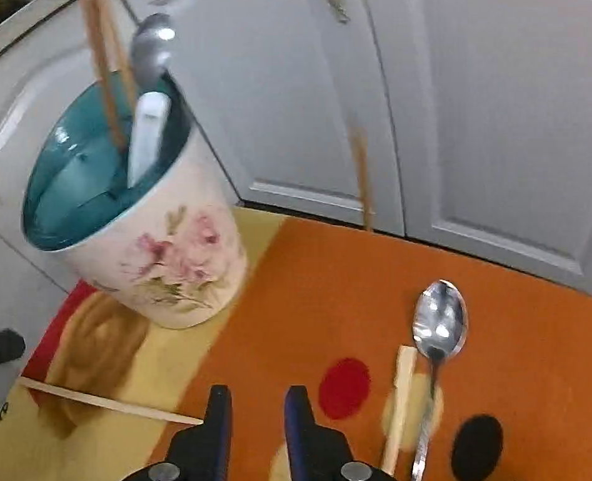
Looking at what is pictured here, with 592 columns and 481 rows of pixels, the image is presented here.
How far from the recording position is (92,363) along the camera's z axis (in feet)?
0.834

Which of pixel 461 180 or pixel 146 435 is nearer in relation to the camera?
pixel 146 435

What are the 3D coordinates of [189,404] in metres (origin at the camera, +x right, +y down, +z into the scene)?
(-0.064, 0.099, 0.213)

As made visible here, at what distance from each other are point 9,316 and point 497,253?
2.993 ft

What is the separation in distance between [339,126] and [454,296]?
1.690 ft

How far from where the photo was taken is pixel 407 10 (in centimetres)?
42.3

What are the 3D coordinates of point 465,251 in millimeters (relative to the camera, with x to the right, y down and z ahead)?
(344, 13, 732)

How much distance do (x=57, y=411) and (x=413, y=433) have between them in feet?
0.832

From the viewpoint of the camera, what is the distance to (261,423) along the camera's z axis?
7.65 inches

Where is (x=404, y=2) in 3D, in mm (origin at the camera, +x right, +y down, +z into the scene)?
(145, -309, 414)

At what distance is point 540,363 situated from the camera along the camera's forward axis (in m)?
0.171

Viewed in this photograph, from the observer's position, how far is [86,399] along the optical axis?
233 millimetres

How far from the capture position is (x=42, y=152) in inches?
8.37

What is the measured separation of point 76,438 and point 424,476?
230 millimetres

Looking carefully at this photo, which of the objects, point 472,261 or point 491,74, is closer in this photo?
point 472,261

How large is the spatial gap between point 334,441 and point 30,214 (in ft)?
0.694

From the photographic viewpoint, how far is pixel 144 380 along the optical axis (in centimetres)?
23.2

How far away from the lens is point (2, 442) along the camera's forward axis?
8.87 inches

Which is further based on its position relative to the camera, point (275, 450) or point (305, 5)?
point (305, 5)

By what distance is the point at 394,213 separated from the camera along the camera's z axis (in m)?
0.770

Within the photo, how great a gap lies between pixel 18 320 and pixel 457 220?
82.9cm

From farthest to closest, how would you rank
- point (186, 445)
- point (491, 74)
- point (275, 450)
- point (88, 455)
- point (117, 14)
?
point (117, 14)
point (491, 74)
point (88, 455)
point (275, 450)
point (186, 445)

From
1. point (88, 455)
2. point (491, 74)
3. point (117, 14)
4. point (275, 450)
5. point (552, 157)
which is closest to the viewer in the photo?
point (275, 450)
